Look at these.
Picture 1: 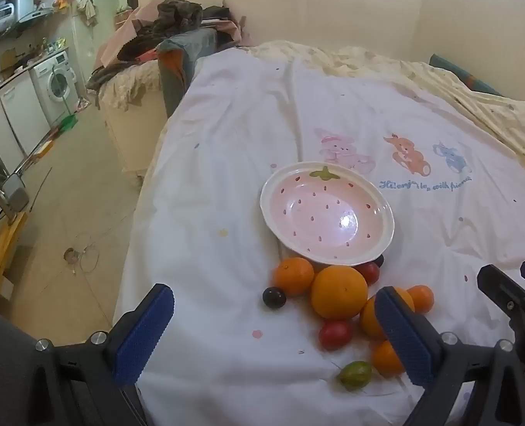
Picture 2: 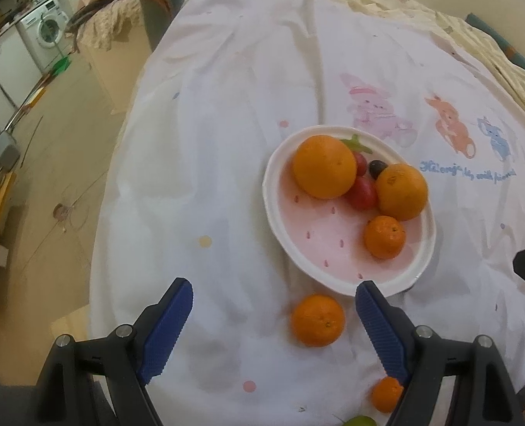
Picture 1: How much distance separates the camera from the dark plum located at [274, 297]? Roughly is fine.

Approx. 24 cm

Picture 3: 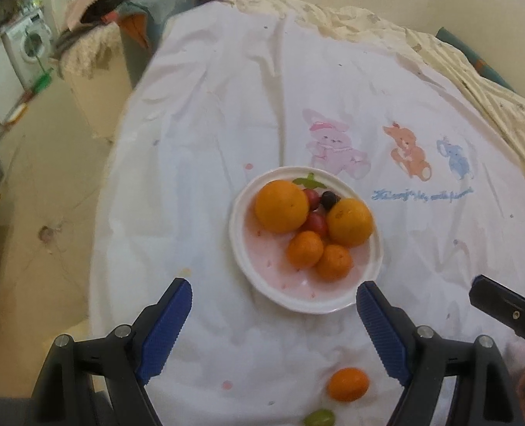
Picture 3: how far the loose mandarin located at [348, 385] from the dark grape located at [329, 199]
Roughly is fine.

Approx. 22 cm

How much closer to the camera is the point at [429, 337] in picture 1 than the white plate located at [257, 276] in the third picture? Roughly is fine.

19 cm

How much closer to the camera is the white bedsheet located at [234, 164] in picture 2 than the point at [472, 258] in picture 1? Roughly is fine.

4 cm

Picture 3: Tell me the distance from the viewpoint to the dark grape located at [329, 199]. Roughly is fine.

Approx. 30 cm

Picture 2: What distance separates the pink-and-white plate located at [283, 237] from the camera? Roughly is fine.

Approx. 20 cm

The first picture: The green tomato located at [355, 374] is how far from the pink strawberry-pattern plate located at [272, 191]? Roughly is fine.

Approx. 26 cm

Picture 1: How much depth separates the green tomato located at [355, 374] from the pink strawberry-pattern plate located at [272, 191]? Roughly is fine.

Approx. 18 cm

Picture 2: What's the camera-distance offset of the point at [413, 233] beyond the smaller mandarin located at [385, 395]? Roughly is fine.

Approx. 9 cm

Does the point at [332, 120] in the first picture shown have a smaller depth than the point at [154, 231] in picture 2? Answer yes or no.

No

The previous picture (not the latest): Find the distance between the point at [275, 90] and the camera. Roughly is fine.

Approx. 29 cm

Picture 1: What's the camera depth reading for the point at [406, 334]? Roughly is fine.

Approx. 7 cm

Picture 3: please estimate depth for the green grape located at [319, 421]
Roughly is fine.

Approx. 16 cm

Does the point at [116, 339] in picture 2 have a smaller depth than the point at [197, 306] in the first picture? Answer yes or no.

Yes

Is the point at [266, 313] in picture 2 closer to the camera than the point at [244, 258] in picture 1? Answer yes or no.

Yes

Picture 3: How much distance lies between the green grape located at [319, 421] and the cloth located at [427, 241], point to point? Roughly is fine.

Approx. 30 cm

